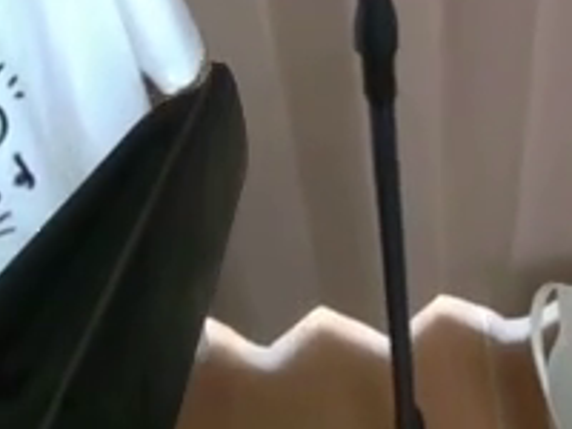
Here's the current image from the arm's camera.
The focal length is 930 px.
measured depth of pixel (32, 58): 0.84 meters
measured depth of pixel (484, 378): 1.45 meters
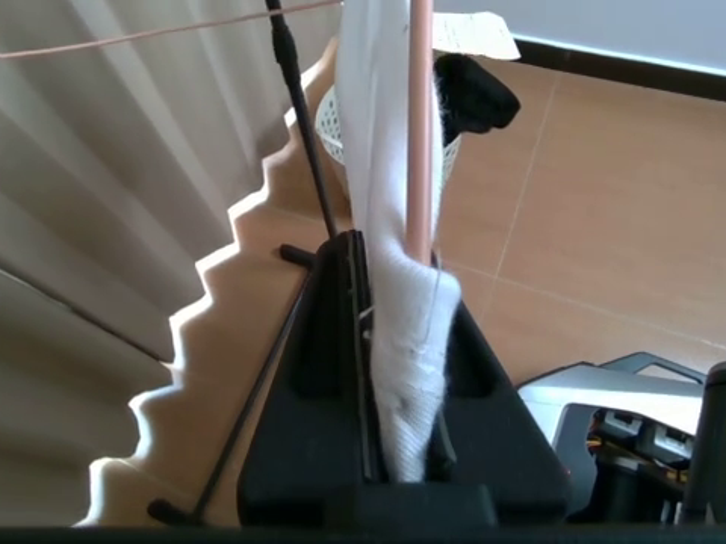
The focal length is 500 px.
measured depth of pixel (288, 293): 1.44 meters
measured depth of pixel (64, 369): 0.99 meters
